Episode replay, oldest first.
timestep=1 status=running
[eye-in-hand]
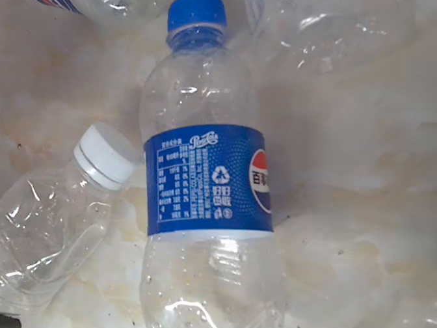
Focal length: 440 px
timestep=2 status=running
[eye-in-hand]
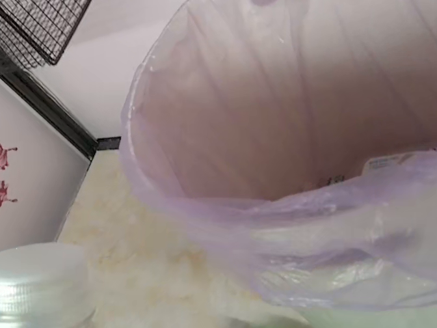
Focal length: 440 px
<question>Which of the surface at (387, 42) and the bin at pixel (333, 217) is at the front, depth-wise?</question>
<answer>the bin at pixel (333, 217)</answer>
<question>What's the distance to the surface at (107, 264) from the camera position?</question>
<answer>68.6 centimetres</answer>
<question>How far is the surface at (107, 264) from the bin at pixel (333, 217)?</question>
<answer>54.8 centimetres</answer>
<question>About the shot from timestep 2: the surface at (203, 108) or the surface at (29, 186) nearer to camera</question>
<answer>the surface at (203, 108)</answer>
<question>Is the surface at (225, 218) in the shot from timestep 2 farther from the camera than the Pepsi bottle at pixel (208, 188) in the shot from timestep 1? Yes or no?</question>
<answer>yes</answer>
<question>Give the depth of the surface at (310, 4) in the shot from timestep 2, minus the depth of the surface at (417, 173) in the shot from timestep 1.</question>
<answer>20.5 centimetres</answer>
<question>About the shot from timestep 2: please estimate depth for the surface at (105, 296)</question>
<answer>65.2 centimetres</answer>
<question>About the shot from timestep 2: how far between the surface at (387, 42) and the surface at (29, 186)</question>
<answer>64.8 centimetres</answer>
